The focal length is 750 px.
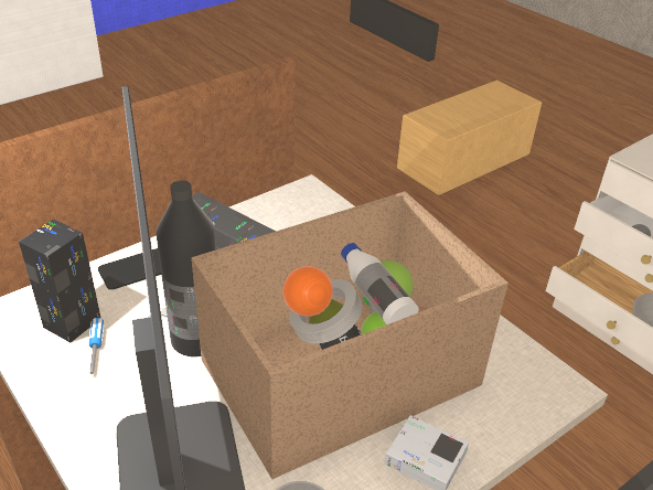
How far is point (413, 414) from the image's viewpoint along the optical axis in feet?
3.79

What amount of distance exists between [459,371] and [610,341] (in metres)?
1.45

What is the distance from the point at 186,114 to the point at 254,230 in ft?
0.93

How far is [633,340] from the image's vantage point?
224.5 centimetres

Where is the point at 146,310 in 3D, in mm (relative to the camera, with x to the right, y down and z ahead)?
(-321, 117, 1318)

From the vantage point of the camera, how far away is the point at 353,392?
1035mm

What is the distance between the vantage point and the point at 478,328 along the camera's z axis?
3.630 feet

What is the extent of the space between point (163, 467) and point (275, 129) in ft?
2.85

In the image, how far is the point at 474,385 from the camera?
1202mm

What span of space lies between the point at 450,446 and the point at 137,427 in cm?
46.4

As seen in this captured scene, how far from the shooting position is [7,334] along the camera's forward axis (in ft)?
4.13

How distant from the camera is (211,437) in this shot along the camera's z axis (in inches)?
43.18

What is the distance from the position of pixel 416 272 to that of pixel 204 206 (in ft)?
1.47

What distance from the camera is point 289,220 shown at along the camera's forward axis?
5.074ft

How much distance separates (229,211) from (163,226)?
0.36 meters

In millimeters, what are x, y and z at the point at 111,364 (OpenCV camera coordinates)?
(-353, 197, 1215)

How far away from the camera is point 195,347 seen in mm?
1222

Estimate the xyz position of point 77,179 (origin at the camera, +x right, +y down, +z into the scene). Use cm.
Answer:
(-47.1, -12.4, 140.8)

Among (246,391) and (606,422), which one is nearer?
(246,391)
